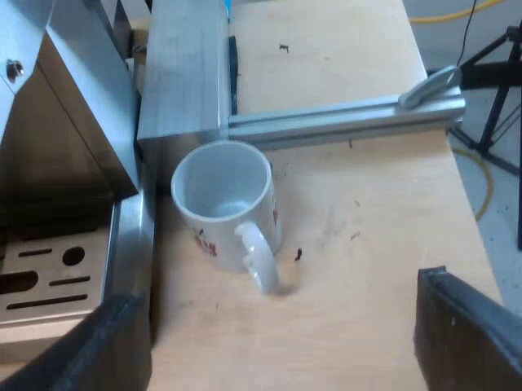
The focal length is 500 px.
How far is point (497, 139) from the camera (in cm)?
138.5
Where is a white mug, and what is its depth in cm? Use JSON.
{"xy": [224, 204], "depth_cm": 46.0}
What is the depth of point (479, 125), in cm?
143.9
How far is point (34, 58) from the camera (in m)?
0.295
